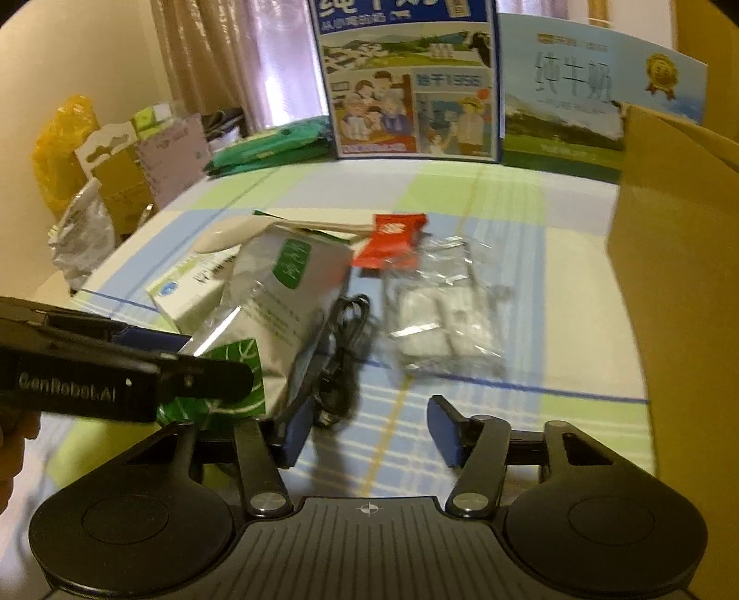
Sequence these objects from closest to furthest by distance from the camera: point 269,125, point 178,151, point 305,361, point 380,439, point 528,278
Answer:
point 380,439, point 305,361, point 528,278, point 178,151, point 269,125

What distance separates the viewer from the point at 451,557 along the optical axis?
0.043 metres

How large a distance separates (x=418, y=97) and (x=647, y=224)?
1.014 ft

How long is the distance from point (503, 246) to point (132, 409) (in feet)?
0.869

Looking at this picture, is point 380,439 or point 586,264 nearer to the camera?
point 380,439

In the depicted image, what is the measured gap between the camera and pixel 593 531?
0.135ft

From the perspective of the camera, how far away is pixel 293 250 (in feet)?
0.707

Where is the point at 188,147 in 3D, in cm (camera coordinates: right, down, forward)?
(-64.3, -61.8, 102.1)

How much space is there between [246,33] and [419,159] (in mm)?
1301

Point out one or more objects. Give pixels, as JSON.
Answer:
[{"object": "cable", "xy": [342, 350]}]

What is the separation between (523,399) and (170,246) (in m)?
0.379

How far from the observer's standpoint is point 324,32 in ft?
1.038

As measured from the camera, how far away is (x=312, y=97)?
1.231 m

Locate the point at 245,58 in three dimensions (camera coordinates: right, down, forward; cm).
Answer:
(-51.7, -111.0, 109.8)

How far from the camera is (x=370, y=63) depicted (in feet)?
1.105

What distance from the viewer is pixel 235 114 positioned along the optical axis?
4.039 feet

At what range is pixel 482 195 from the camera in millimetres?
326

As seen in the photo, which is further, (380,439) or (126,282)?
(126,282)
